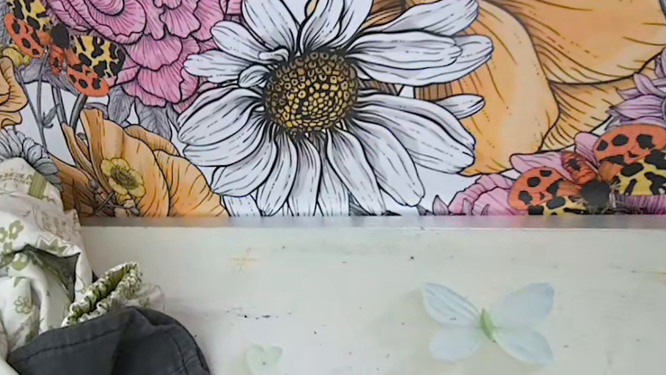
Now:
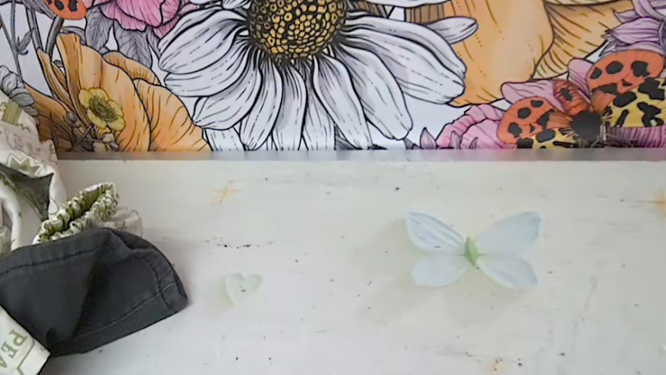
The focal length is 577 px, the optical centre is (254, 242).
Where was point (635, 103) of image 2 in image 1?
[642, 173]
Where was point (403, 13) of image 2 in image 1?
[412, 91]
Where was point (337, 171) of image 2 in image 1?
[352, 239]
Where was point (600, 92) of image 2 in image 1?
[607, 163]
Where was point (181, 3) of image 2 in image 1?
[199, 81]
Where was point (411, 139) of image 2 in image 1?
[423, 206]
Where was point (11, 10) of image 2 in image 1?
[37, 88]
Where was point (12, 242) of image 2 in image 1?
[41, 322]
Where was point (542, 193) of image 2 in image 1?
[554, 263]
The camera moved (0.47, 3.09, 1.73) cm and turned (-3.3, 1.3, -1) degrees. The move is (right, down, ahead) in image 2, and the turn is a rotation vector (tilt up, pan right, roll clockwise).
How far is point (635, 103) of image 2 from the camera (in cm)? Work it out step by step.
Match in image 1: (642, 173)
Lens distortion: small, but non-square pixels can throw off triangulation
Estimated depth: about 49.5 cm
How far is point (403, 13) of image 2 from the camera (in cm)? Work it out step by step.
Match in image 1: (412, 91)
Lens distortion: small, but non-square pixels can throw off triangulation
Estimated depth: about 51.3 cm
